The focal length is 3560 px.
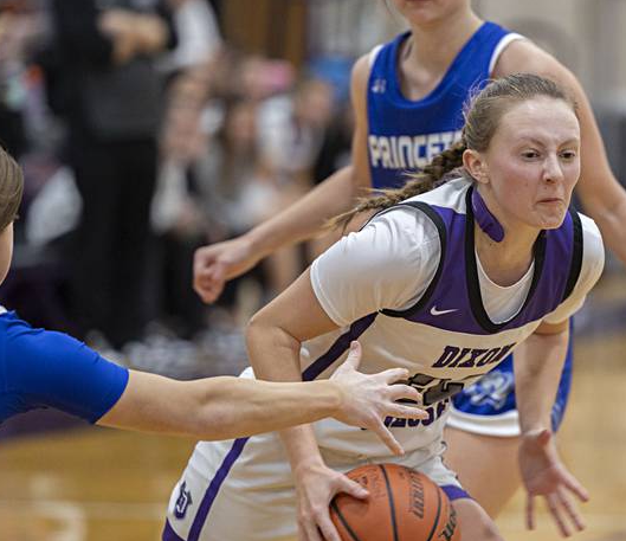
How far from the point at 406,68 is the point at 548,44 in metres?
20.9

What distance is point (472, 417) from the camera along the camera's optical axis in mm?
7557

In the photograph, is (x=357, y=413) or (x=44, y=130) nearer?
(x=357, y=413)

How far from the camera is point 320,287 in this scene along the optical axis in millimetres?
6141

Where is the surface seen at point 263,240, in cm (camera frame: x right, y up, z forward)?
(-11, 7, 793)

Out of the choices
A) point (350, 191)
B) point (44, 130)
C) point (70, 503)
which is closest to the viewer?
point (350, 191)

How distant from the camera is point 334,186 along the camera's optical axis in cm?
799

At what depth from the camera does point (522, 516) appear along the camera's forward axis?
12.2 metres

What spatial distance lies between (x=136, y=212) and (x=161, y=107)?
0.55m

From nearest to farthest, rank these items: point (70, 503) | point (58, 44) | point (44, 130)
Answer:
point (70, 503) → point (58, 44) → point (44, 130)

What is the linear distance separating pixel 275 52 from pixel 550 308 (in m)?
22.1

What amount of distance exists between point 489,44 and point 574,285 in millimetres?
1045

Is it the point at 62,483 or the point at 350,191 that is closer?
the point at 350,191

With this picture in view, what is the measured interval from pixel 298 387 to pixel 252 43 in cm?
2332

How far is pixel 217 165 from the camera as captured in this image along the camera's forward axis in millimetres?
20572

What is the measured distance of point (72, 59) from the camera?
17086mm

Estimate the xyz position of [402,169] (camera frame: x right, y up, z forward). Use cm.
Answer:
(19, 21, 752)

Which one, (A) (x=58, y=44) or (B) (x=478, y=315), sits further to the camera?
(A) (x=58, y=44)

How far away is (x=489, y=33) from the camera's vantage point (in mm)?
7519

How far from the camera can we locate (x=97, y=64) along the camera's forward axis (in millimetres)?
17040

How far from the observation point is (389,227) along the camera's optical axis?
618 centimetres

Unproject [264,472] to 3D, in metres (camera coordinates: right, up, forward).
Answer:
(-0.09, -0.37, 6.50)

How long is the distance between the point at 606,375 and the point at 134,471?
546 cm
